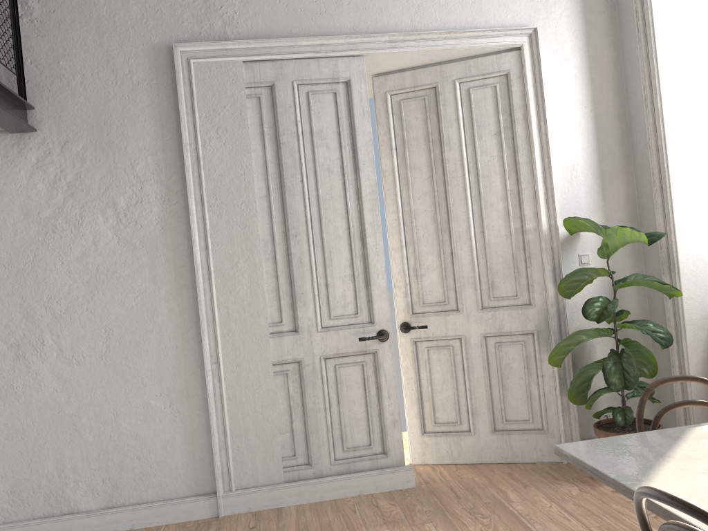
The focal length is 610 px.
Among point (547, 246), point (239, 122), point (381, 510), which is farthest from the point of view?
point (547, 246)

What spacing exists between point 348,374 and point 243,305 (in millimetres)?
810

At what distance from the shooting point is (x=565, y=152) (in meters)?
4.16

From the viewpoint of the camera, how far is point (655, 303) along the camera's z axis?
4124 mm

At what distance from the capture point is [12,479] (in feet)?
12.0

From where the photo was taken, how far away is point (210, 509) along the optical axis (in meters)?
3.77

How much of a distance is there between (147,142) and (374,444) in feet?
7.85

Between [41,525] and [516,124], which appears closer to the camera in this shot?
[41,525]

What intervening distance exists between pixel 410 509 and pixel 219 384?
137 cm

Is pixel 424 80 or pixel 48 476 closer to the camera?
pixel 48 476

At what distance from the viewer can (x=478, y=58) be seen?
422 cm

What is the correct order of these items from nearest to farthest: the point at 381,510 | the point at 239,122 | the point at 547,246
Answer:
the point at 381,510, the point at 239,122, the point at 547,246

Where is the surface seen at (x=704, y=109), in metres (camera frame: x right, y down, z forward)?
(2.23, -1.03, 3.90)

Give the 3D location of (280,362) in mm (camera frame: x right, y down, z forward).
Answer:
(-467, 583, 3892)

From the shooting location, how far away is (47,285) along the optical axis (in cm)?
369

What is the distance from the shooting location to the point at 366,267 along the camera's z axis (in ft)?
13.1

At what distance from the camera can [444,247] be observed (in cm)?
432

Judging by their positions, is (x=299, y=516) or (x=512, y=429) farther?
(x=512, y=429)

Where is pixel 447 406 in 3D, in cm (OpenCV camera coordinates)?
(66, 96, 434)

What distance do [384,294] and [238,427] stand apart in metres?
1.25

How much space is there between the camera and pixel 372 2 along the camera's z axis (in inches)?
157

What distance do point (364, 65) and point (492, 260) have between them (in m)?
1.57

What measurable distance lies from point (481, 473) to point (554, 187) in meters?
1.98
